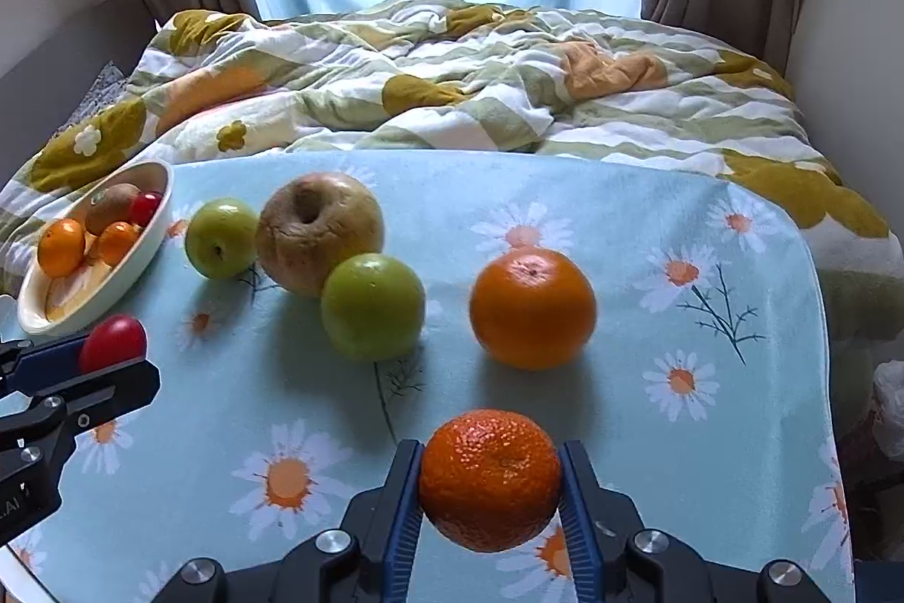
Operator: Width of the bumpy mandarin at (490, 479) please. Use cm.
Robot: 3.3 cm
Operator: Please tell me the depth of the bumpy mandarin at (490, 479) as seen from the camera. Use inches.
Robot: 3.9 in
